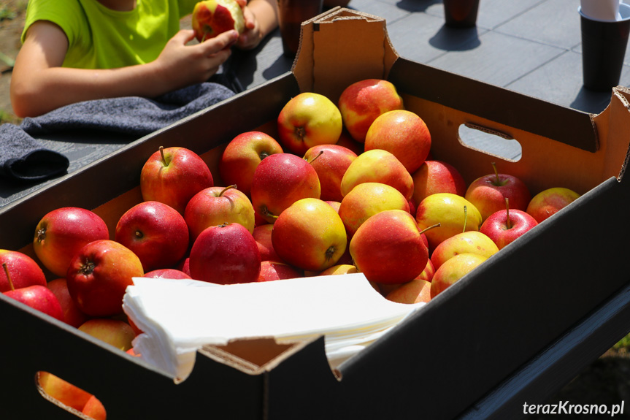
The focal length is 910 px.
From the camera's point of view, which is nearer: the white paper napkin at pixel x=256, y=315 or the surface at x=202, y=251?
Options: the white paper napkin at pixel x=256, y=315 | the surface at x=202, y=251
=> the white paper napkin at pixel x=256, y=315
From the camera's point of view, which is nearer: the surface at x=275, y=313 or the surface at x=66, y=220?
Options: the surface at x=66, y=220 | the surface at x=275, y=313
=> the surface at x=275, y=313
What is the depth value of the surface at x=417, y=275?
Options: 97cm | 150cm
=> 97cm
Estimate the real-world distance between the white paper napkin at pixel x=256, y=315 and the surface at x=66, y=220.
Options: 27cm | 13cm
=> 27cm
